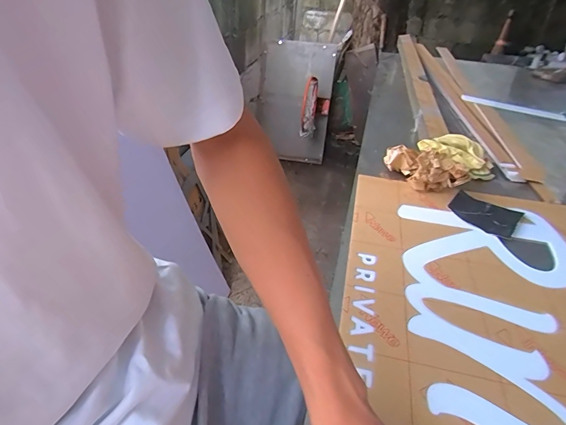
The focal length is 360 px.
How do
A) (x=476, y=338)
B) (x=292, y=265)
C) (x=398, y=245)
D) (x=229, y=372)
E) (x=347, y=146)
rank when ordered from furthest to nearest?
(x=347, y=146)
(x=398, y=245)
(x=476, y=338)
(x=229, y=372)
(x=292, y=265)

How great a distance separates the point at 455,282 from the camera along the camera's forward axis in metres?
0.524

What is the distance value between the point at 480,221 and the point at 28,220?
0.670 m

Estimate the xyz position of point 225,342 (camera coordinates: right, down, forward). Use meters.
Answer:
(-0.061, 0.136, 0.378)

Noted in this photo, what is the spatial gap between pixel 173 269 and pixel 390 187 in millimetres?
503

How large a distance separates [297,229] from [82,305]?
0.166 m

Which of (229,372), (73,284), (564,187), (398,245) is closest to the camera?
(73,284)

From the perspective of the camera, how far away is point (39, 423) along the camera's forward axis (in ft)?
0.688

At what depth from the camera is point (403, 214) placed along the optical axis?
2.175 feet

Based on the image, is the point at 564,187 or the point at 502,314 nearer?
the point at 502,314

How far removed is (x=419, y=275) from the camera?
1.745ft

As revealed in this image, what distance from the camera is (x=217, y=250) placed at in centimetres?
157.9

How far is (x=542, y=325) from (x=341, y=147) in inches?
81.02

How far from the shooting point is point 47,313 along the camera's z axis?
204 mm

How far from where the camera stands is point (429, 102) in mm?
1028

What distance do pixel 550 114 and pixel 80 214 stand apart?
139.0cm

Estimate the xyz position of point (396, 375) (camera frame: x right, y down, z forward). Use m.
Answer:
(0.128, 0.183, 0.403)

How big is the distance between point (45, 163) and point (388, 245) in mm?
507

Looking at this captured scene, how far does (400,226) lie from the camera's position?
629 millimetres

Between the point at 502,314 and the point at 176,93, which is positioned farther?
the point at 502,314

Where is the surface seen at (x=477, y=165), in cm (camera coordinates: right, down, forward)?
(41.6, -10.1, 76.6)

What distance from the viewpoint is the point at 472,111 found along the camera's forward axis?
1.089 metres

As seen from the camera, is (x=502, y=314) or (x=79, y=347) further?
(x=502, y=314)
